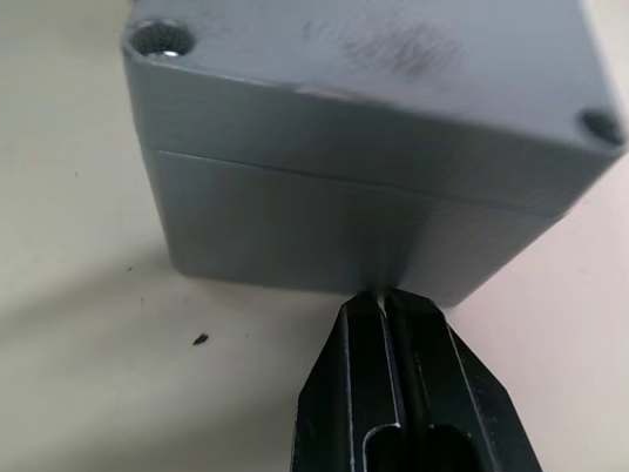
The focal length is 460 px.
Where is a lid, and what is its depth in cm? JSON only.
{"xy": [373, 48], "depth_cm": 5.9}
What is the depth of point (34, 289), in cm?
9.0
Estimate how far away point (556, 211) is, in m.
0.072
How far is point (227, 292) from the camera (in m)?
0.098
